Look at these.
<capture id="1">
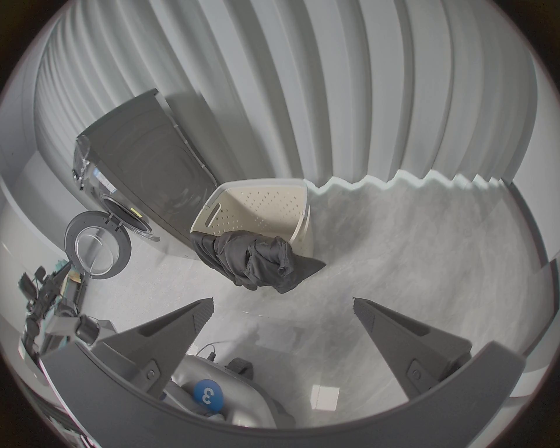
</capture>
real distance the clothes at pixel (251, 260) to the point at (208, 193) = 60.8 centimetres.
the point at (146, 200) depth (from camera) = 46.4 centimetres.
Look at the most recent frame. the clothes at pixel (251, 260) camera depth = 35.5 centimetres.
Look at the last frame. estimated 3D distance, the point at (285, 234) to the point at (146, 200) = 62.7 centimetres.
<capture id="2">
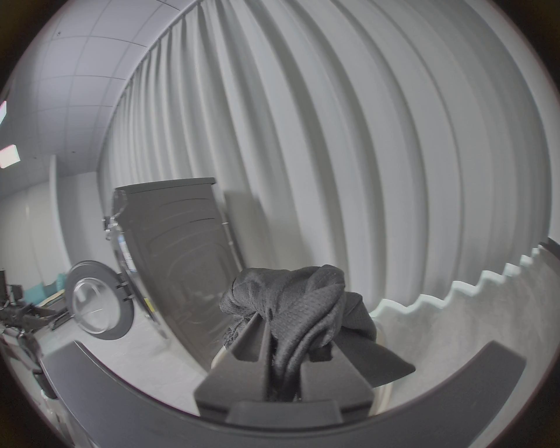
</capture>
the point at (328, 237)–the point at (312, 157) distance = 33.9 centimetres.
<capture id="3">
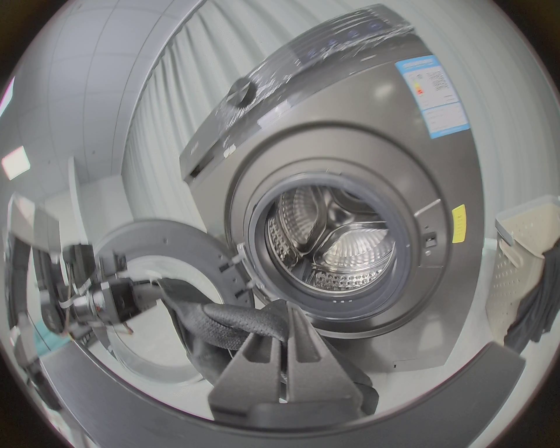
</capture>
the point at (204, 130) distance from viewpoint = 29.6 centimetres.
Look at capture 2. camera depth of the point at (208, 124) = 68.6 centimetres.
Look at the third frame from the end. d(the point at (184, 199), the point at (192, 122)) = 43.2 centimetres.
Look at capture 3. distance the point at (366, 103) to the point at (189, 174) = 42.1 centimetres.
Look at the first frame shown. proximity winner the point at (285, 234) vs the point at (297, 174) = The point at (285, 234).
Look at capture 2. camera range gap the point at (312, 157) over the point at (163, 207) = 15.2 centimetres.
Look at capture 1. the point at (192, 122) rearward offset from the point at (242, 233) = 20.8 centimetres.
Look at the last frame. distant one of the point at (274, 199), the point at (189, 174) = The point at (189, 174).
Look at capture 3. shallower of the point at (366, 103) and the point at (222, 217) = The point at (366, 103).
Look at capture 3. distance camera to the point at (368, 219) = 47.1 centimetres.
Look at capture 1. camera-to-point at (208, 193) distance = 79.4 centimetres.
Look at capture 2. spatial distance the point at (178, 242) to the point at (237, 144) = 59.4 centimetres.
